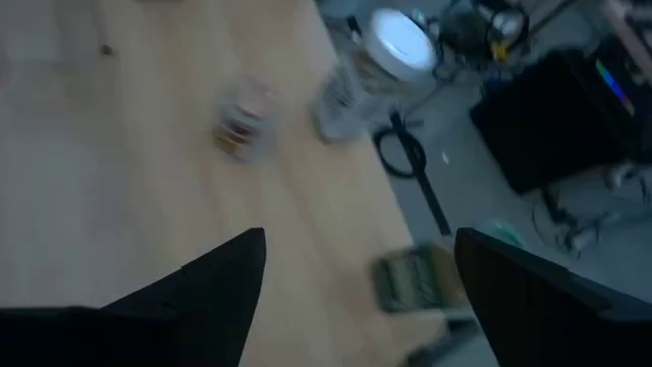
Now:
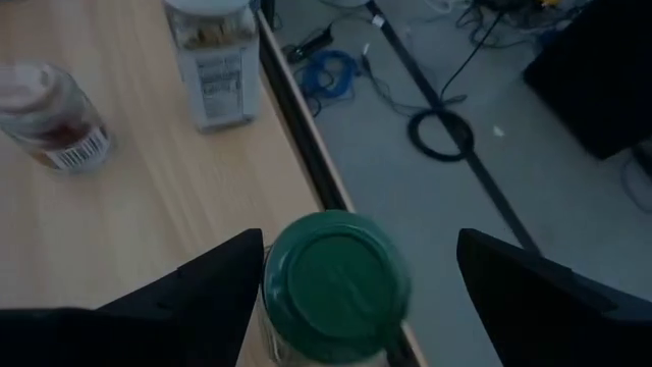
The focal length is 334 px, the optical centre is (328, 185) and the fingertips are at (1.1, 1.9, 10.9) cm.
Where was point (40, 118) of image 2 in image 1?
[257, 124]
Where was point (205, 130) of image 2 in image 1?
[329, 141]
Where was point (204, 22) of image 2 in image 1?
[390, 80]
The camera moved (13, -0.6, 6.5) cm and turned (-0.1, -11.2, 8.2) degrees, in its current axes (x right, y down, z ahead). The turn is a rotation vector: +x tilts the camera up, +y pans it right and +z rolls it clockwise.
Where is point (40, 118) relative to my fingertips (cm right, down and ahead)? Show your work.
Match in image 1: (257, 124)
Lens distortion: small
Corrected for the turn = (257, 124) rotated by (0.1, 11.2, -8.2) degrees = (315, 131)
Parallax in x = 315 - 40 = 275 px
Pixels from centre = 315 - 328 = -13 px
Depth = (focal length * move right - pixels from centre * move ahead) / parallax = (334 * 13 - (-13) * 6.5) / 275 = (4342 - (-84.5)) / 275 = 4426.5 / 275 = 16.1 cm
Right of the camera: about -14.1 cm
Down from the camera: about -3.3 cm
From the fingertips = (right, down, depth) - fingertips = (-14.1, -3.3, 16.1) - (1.1, 1.9, 10.9) = (-15.2, -5.2, 5.2) cm
Between the fingers? no
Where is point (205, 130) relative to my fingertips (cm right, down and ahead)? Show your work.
Match in image 1: (329, 141)
Lens distortion: small
Corrected for the turn = (329, 141) rotated by (0.1, 11.2, -8.2) degrees = (388, 135)
Parallax in x = 388 - 205 = 183 px
Pixels from centre = 388 - 328 = 60 px
Depth = (focal length * move right - pixels from centre * move ahead) / parallax = (334 * 13 - 60 * 6.5) / 183 = (4342 - 390) / 183 = 3952 / 183 = 21.6 cm
Right of the camera = (x - centre x) * depth / focal length = (205 - 328) * 21.6 / 334 = -8.0 cm
Down from the camera = (y - centre y) * depth / focal length = (130 - 185) * 21.6 / 334 = -3.6 cm
From the fingertips = (right, down, depth) - fingertips = (-8.0, -3.6, 21.6) - (1.1, 1.9, 10.9) = (-9.1, -5.5, 10.7) cm
Between the fingers? no
